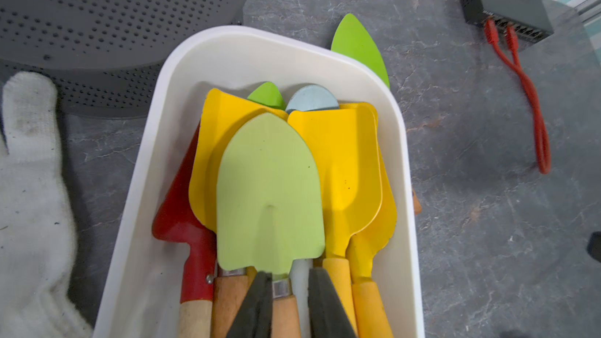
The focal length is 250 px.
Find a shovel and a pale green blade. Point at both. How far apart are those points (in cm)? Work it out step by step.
Shovel: at (178, 227), depth ~ 13.9 cm
Pale green blade: at (267, 189), depth ~ 13.7 cm
Offset across the image ~ 5.5 cm
Depth offset = 13.9 - 13.7 = 0.2 cm
Distance = sqrt(offset across the image**2 + depth offset**2) = sqrt(5.5**2 + 0.2**2) = 5.5 cm
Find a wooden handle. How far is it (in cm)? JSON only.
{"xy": [231, 286], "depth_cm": 13.2}
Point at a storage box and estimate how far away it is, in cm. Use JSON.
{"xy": [229, 58], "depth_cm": 15.6}
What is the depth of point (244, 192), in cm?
13.5
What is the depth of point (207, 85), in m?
0.162
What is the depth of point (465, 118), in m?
0.302
